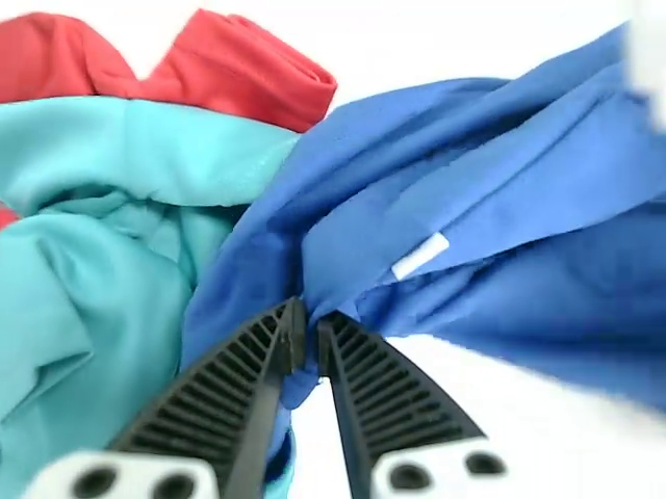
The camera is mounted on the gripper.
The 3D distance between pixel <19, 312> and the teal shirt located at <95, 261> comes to 3 cm.
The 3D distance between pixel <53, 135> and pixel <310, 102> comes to 9 cm.
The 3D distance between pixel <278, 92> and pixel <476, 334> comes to 12 cm.
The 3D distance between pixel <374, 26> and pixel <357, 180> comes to 7 cm.
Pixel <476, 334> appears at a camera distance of 19 cm.
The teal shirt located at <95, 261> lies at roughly 16 cm from the camera.
